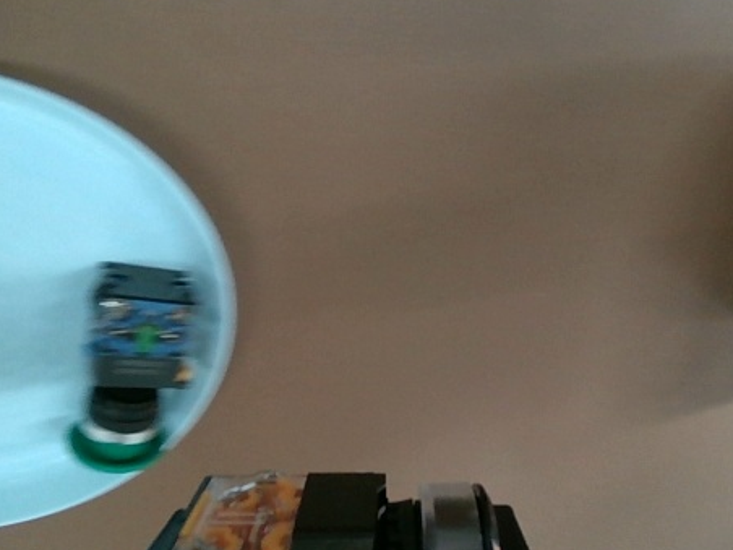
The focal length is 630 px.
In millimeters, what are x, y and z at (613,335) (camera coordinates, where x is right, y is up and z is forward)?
(152, -37, 381)

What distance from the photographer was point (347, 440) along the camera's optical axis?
34.0 cm

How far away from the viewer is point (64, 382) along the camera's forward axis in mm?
260

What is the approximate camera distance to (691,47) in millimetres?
302

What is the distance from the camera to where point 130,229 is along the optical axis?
24.1 centimetres

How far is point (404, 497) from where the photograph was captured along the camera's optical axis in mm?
379

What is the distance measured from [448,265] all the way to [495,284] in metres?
0.033

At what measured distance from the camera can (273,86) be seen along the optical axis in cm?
24.0

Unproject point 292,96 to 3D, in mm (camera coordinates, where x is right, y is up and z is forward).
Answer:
(-28, 68, 245)

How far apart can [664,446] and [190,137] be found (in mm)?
411

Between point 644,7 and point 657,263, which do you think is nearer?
point 644,7

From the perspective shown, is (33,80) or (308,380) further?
(308,380)

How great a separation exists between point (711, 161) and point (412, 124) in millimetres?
187

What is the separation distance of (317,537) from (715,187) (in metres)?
0.331

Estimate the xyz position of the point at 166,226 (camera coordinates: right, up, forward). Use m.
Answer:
(-0.077, 0.018, 0.243)

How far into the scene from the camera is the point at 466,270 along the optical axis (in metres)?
0.316

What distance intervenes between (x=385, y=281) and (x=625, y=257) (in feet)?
0.486

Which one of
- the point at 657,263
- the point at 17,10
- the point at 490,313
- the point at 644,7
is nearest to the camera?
the point at 17,10

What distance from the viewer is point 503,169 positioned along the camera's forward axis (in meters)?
0.295

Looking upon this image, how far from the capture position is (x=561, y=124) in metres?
0.296

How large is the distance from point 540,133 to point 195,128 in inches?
6.15

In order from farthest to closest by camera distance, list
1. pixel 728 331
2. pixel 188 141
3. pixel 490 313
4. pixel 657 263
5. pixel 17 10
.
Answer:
pixel 728 331 > pixel 657 263 > pixel 490 313 > pixel 188 141 > pixel 17 10

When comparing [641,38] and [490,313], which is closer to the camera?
[641,38]
